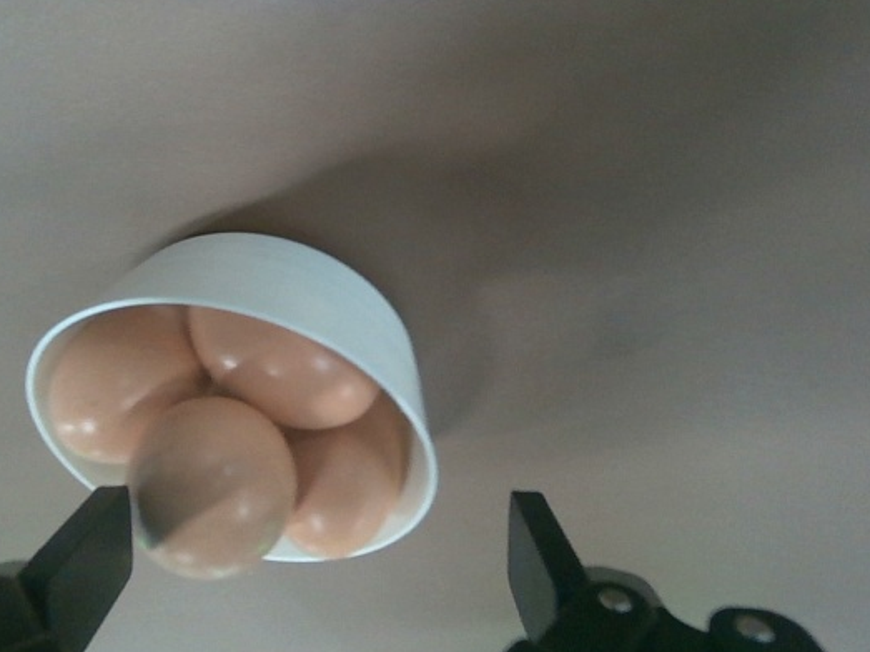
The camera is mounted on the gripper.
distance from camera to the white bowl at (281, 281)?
It's 16 cm away.

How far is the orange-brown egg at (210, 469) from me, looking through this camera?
Somewhere near 15 cm.

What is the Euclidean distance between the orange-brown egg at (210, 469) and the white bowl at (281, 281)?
~5 cm

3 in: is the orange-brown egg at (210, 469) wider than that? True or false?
False.

